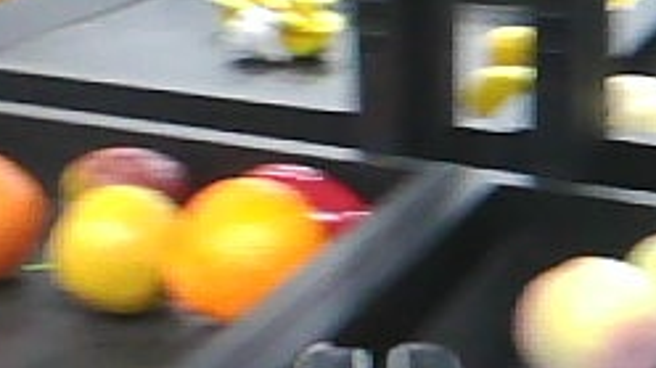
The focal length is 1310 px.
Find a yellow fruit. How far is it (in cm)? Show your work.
Pixel: (112, 231)
Endpoints: (100, 309), (119, 186)
Size in pixels = sqrt((119 - 100)**2 + (309 - 186)**2) = 124 px
Real size ~ 7.9 cm
Distance from the camera = focal length * real size / size in pixels = 1310 * 7.9 / 124 = 83.5 cm
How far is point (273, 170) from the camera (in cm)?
91.3
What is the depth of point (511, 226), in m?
0.89
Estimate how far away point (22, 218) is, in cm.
88.2
